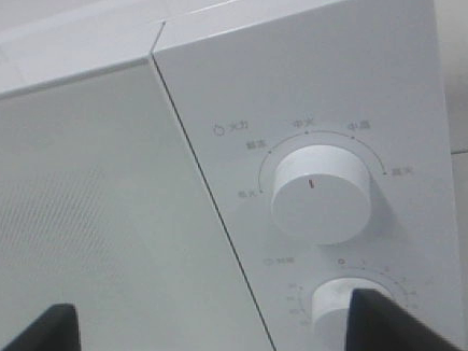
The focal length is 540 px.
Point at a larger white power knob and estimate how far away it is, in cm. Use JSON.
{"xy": [322, 186], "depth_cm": 19.4}
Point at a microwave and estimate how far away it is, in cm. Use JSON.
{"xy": [195, 152], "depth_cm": 21.1}
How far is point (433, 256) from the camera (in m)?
0.224
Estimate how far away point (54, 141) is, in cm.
22.1
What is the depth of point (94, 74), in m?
0.200
